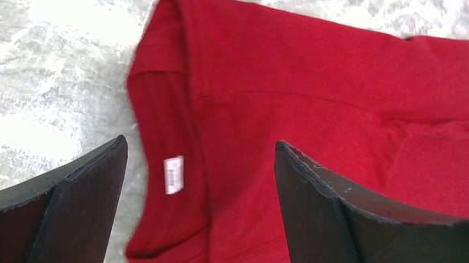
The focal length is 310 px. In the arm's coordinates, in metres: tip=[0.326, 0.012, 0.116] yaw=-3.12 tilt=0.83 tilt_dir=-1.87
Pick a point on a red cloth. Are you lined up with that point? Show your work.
Red cloth: at (232, 77)
Where the gripper would land if lowered straight down: (164, 120)
Error right in the image: about 0.054 m
Error up in the image: about 0.034 m
Image right, in the arm's axes = (cos(yaw), sin(yaw)) = (cos(-3.12), sin(-3.12)) = (-1.000, -0.022)
Image up, in the arm's axes = (-sin(yaw), cos(yaw)) = (0.022, -1.000)
Move = error right * image right + error up * image up = 0.054 * (-1.000, -0.022) + 0.034 * (0.022, -1.000) = (-0.053, -0.035) m
Target = tip + move = (0.326, 0.012) + (-0.053, -0.035) = (0.273, -0.023) m
Length of the move = sqrt((-0.053)^2 + (-0.035)^2) = 0.064 m
Lined up (within 0.02 m)? 0.064 >= 0.02, so no
